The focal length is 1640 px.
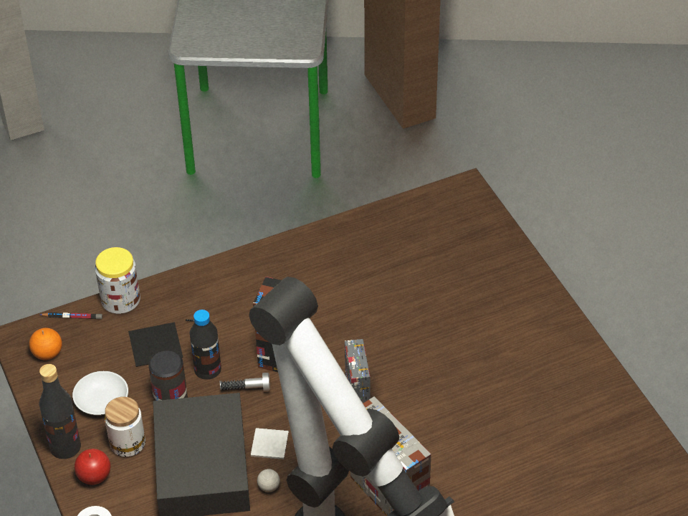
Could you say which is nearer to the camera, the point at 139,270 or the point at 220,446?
the point at 220,446

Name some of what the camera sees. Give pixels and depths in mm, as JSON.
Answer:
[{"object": "bottle", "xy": [205, 346], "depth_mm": 3182}, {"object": "pencil", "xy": [73, 315], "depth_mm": 3364}]

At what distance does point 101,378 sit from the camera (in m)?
3.244

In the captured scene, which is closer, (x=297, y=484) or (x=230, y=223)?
(x=297, y=484)

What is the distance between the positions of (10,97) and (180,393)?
6.724 ft

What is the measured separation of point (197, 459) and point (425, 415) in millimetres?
461

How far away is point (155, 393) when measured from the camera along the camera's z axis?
3160mm

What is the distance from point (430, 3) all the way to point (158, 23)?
106.2 cm

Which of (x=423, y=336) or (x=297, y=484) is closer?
(x=297, y=484)

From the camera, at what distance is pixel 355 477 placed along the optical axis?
10.073 ft

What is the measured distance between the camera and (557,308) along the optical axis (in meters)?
3.373

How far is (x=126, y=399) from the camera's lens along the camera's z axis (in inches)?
121.52

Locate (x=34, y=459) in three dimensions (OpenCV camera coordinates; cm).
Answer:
(-79.9, 52.1, 423.1)

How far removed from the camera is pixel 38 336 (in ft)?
10.701

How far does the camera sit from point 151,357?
3295 millimetres

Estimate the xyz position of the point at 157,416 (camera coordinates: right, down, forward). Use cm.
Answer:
(-35.4, 30.0, 311.0)

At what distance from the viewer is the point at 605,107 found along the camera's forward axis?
16.828 feet

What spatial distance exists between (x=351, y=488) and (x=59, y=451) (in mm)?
559
